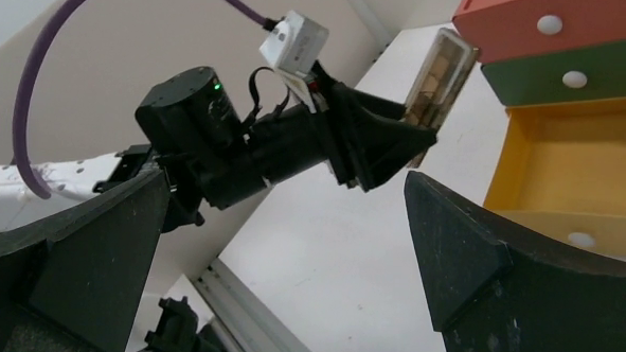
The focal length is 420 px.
**Question:** Looking down the gripper's axis, how far ahead of the tips is the small white round knob seen at (549, 24)? A rough figure will do. Reply in plain English.
**Answer:** The approach-axis offset between the TCP and the small white round knob seen at (549, 24) is 254mm.

**Question:** How far should you strafe to line up with the small white round knob seen at (549, 24)? A rough figure will do. Reply in plain English.
**Answer:** The lateral shift required before the jaws line up with the small white round knob seen at (549, 24) is 245mm right.

